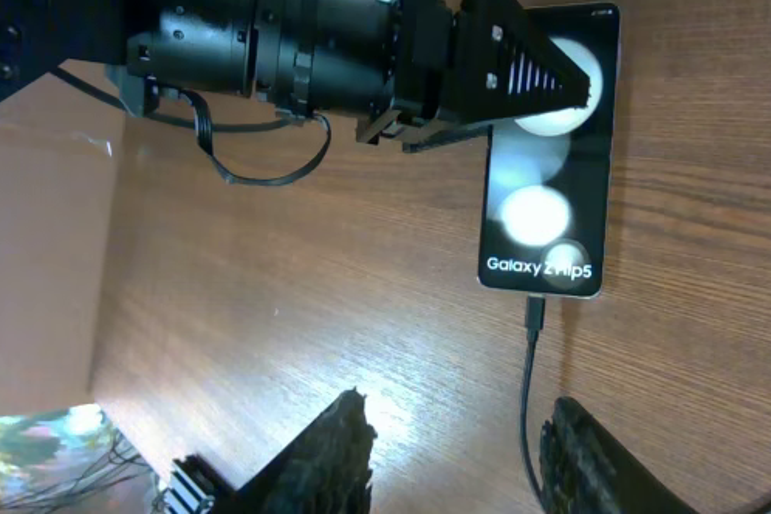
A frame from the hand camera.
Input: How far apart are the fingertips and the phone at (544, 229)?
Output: 20.1 centimeters
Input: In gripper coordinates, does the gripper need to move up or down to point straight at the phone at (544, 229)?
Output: down
